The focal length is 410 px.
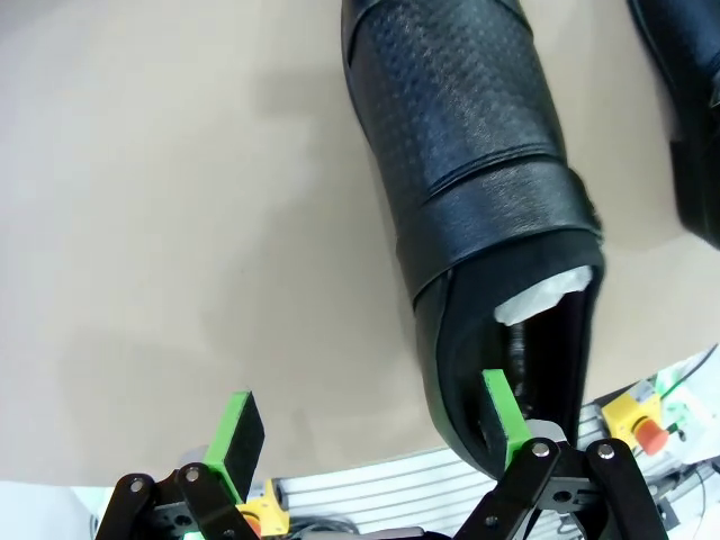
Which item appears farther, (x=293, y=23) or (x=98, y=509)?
(x=98, y=509)

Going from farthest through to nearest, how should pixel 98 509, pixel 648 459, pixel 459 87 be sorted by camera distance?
pixel 648 459
pixel 98 509
pixel 459 87

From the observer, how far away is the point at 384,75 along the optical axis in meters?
0.13

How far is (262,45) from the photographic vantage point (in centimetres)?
16.2

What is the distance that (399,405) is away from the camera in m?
0.24

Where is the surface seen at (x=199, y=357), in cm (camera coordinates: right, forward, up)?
(-9.2, 21.5, -4.5)

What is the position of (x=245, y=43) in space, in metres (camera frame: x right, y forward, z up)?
(-0.053, 0.160, 0.107)

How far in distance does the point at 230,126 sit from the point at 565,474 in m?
0.19

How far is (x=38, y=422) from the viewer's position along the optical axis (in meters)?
0.22

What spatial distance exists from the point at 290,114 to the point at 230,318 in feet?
0.36

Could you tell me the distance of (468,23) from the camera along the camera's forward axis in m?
0.12

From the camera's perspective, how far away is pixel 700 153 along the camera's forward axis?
0.17m

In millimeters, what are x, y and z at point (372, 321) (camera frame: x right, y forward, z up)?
(6, 219, -24)

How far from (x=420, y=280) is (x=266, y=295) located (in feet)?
0.34

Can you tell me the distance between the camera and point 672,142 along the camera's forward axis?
0.20 m

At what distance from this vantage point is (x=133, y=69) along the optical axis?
0.16 metres

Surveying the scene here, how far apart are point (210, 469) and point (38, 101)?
0.20 metres

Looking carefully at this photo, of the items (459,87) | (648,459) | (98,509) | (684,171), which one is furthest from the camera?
(648,459)

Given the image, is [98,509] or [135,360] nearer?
[135,360]

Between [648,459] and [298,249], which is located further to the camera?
[648,459]

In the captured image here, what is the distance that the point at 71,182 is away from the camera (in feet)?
0.56

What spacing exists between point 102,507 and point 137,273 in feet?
1.49

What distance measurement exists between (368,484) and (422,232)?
0.43m
